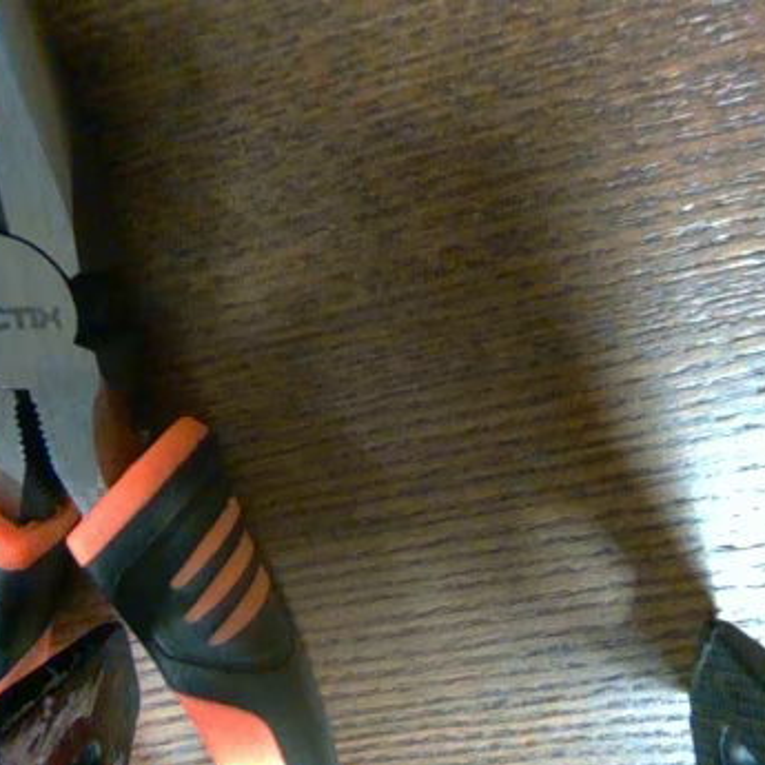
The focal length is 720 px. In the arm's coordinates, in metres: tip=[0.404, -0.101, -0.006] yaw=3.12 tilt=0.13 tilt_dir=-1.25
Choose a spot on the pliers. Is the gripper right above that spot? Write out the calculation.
Pliers: at (45, 486)
Spot straight below the gripper: (421, 641)
Gap right in the image ≈ -0.044 m
Gap up in the image ≈ 0.027 m
Image right, in the arm's axes = (cos(yaw), sin(yaw)) = (cos(3.12), sin(3.12)) = (-1.000, 0.022)
Image up, in the arm's axes = (-sin(yaw), cos(yaw)) = (-0.022, -1.000)
Move = gap right × image right + gap up × image up = -0.044 × (-1.000, 0.022) + 0.027 × (-0.022, -1.000) = (0.043, -0.028) m
Target = tip + move = (0.404, -0.101) + (0.043, -0.028) = (0.447, -0.129) m
Length of the move = √(0.043² + (-0.028)²) = 0.051 m
Lined up (within 0.02 m)? 0.051 ≥ 0.02, so no
